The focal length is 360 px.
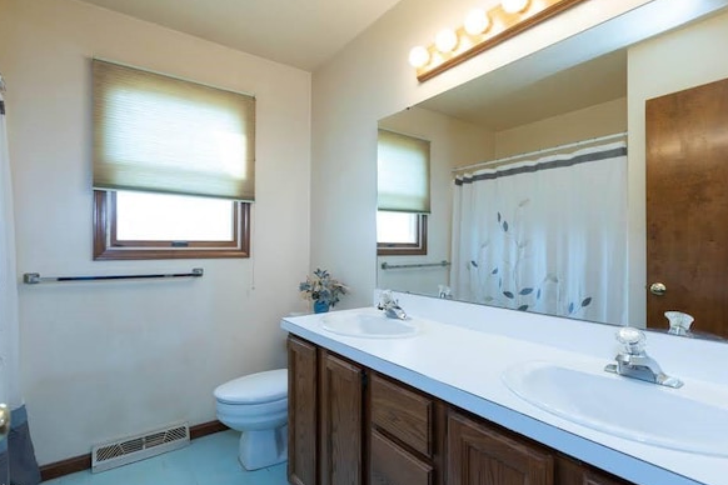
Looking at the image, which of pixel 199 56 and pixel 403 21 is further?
pixel 199 56

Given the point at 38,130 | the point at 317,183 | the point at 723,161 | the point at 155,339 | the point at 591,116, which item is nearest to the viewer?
the point at 723,161

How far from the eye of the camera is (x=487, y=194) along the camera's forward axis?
1.50m

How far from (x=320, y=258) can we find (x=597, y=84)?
1.79 m

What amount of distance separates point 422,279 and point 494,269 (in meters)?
0.39

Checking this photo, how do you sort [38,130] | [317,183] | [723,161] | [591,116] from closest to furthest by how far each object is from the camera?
[723,161], [591,116], [38,130], [317,183]

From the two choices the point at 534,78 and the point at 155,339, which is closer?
the point at 534,78

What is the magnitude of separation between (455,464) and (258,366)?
179cm

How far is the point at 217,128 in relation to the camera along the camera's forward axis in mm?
2220

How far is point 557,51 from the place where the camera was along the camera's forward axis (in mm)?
1255

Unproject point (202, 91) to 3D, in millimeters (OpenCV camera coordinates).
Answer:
(-983, -913, 2165)

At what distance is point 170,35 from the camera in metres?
2.09

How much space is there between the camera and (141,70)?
1983mm

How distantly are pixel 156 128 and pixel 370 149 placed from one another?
47.8 inches

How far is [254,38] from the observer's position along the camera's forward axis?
2.17m

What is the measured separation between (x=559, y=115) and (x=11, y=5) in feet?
8.20

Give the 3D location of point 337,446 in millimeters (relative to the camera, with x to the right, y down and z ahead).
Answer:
(-98, 736, 1315)

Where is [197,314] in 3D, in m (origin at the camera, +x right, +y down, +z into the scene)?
(-1.02, 0.44, 2.19)

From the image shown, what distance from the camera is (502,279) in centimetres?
142

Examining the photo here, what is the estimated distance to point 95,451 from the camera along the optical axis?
1876 millimetres

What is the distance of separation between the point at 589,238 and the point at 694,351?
39 centimetres

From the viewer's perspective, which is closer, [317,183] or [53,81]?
[53,81]

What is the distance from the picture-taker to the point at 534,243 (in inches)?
52.5
